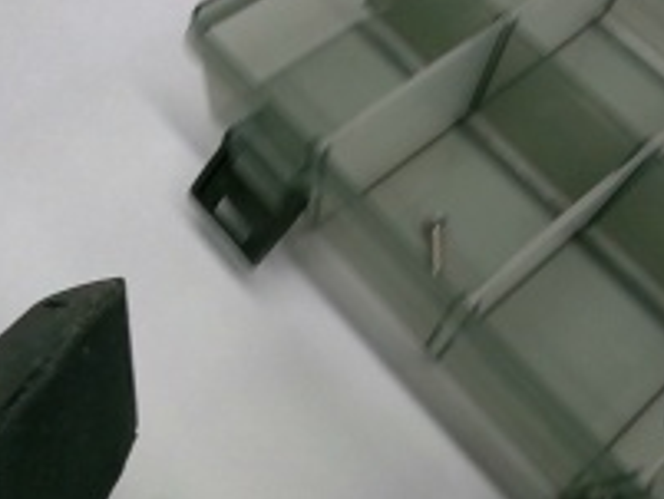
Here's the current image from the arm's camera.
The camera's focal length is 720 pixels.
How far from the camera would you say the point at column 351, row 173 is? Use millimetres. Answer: 187 millimetres.
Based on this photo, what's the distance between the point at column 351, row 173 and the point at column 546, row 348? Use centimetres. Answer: 6.9 centimetres.
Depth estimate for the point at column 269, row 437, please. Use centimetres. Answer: 17.5 centimetres.
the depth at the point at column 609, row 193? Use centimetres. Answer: 17.8 centimetres.
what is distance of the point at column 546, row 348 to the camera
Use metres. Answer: 0.189 metres.
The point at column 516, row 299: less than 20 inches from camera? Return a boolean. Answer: True
